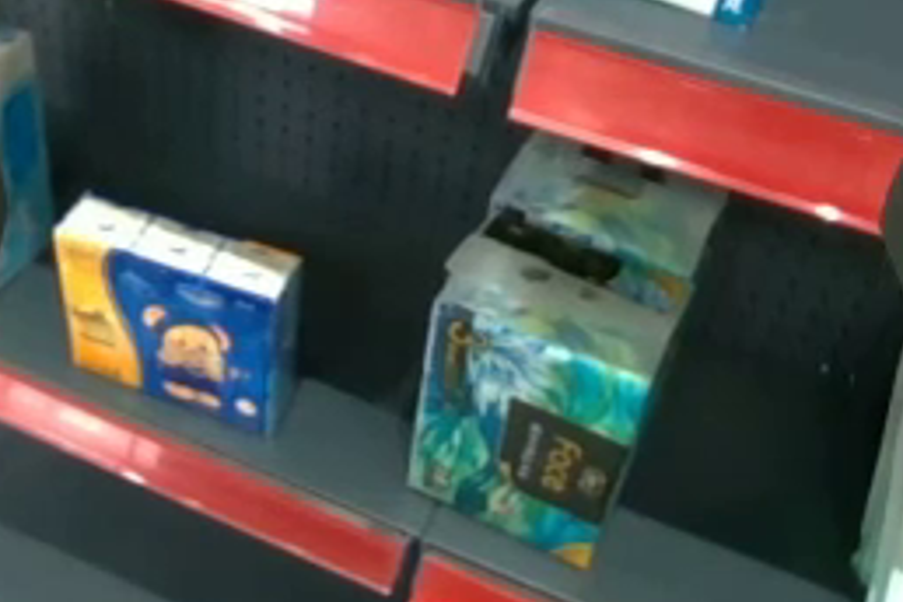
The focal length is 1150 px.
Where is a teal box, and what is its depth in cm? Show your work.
Location: (544, 362)
Edges: (430, 361), (635, 442)
Apparent span = sqrt((635 - 430)^2 + (442 - 361)^2) = 220 px
True span ≈ 12.9 cm
Depth = focal length * true span / apparent span = 1150 * 12.9 / 220 = 67.4 cm
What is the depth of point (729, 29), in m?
0.504
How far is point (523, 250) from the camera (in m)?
0.689
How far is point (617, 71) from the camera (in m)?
0.487
